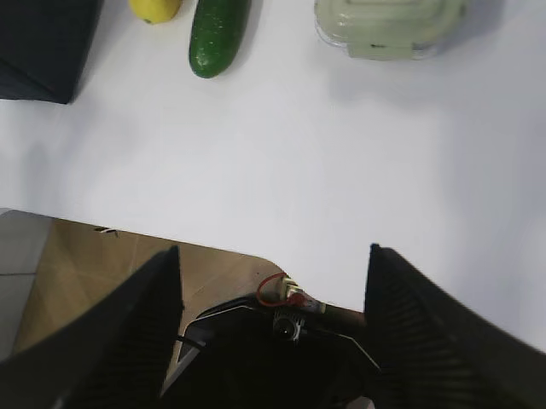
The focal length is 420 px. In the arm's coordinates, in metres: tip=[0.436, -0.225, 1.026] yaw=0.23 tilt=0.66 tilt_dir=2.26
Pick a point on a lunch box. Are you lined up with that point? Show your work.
Lunch box: at (388, 25)
Going straight down, the gripper lands at: (355, 262)
Offset right in the image ~ 0.034 m
Offset up in the image ~ 0.159 m
Image right, in the arm's axes = (cos(yaw), sin(yaw)) = (cos(0.23), sin(0.23)) = (0.974, 0.228)
Image up, in the arm's axes = (-sin(yaw), cos(yaw)) = (-0.228, 0.974)
Move = offset right * image right + offset up * image up = 0.034 * (0.974, 0.228) + 0.159 * (-0.228, 0.974) = (-0.003, 0.163) m
Goal = tip + move = (0.436, -0.225) + (-0.003, 0.163) = (0.433, -0.062) m
Length of the move = sqrt((-0.003)**2 + 0.163**2) = 0.163 m
Lined up (within 0.02 m)? 0.163 >= 0.02, so no
